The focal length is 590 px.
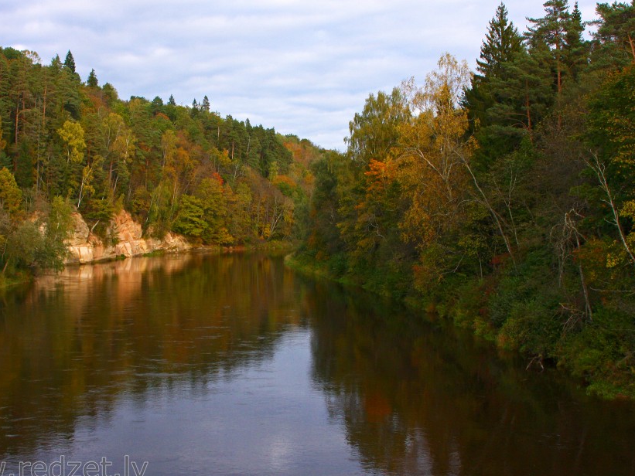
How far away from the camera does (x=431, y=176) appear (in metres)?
33.6

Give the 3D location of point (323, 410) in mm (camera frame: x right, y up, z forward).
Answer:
(179, -5065, 17220)

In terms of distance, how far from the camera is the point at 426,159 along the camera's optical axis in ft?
103

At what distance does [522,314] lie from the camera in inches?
932

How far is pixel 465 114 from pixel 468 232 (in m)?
8.00

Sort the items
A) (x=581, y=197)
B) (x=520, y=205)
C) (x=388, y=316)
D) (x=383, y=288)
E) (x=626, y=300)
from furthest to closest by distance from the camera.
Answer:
(x=383, y=288), (x=388, y=316), (x=520, y=205), (x=581, y=197), (x=626, y=300)

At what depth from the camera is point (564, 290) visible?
20981mm

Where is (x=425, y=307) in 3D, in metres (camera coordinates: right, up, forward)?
(6.50, -4.21, 35.64)

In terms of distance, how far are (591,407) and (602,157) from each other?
8216 mm

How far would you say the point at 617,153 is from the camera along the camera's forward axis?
18094 millimetres

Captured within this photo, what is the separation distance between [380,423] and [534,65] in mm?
26721

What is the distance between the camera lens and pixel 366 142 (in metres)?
52.6

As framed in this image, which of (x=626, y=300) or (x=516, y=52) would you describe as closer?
(x=626, y=300)

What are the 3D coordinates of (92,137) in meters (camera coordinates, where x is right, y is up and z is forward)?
(-30.10, 13.39, 77.98)

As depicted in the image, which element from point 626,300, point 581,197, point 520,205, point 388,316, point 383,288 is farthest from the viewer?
point 383,288

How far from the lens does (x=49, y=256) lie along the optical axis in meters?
51.8

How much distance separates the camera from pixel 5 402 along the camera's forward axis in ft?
56.3

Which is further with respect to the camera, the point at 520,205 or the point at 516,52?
the point at 516,52

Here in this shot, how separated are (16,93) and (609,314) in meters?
70.7

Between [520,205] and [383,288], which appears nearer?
[520,205]

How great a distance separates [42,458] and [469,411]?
1138 centimetres

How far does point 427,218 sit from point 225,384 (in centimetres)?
1679

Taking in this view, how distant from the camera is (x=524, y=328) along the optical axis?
2330 centimetres
